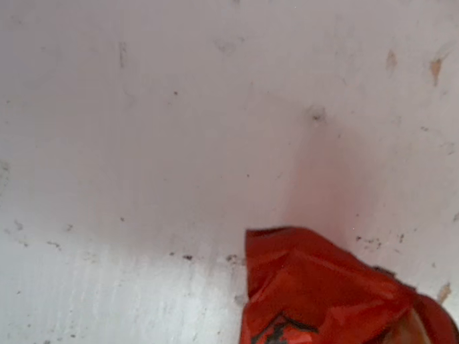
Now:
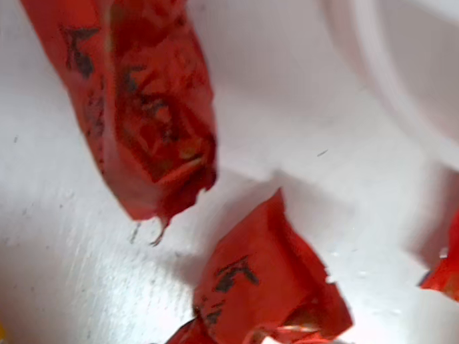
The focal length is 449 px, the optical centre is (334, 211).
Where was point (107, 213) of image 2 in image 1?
out of view
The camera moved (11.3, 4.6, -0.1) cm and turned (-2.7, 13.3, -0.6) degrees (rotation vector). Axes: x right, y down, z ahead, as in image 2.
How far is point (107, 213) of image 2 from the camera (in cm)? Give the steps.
Match in image 1: out of view, so can't triangulate
Estimated depth ≈ 15.9 cm
